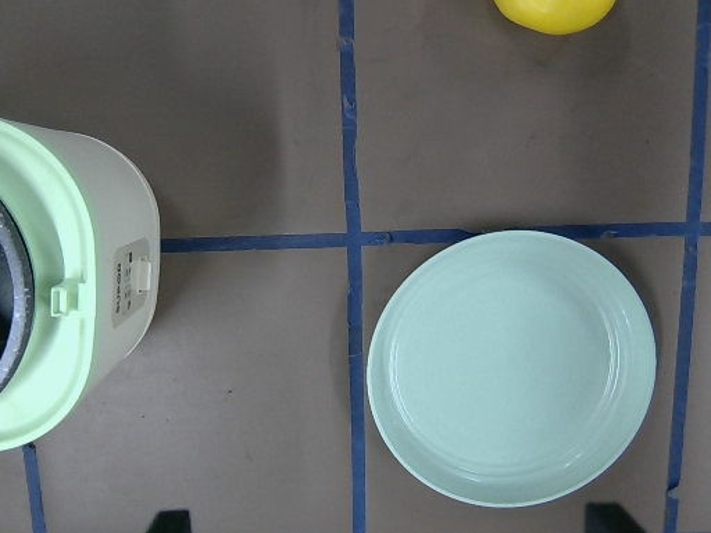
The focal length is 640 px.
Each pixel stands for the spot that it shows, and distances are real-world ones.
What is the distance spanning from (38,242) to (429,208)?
26.1cm

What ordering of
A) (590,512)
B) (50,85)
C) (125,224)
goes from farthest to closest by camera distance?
(50,85) → (125,224) → (590,512)

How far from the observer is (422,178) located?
1.474 ft

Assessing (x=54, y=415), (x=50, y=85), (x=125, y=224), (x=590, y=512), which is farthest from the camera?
(x=50, y=85)

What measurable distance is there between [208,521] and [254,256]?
0.689 feet

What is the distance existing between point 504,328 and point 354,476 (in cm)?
15.9

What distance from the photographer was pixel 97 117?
438 mm

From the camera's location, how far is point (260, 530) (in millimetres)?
489

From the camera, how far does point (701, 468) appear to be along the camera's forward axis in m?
0.486

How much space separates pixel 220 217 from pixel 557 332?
25.3cm

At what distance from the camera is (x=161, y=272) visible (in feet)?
1.496

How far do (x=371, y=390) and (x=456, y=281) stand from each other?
97 millimetres

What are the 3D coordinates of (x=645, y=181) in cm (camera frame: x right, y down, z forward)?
(20.1, -5.9, 45.2)

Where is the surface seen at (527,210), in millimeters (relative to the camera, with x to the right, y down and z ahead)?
(120, -39, 454)

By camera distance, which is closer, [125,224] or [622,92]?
[125,224]

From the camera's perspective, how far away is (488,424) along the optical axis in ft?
1.543

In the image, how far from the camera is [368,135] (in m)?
0.444

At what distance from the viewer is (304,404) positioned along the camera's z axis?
0.473 m

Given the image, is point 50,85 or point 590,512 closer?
point 590,512

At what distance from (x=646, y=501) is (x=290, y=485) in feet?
0.892

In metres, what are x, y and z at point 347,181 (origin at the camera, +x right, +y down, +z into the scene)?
(-0.005, -0.059, 0.448)

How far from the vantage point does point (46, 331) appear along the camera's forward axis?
11.42 inches

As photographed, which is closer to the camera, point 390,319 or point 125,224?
point 125,224
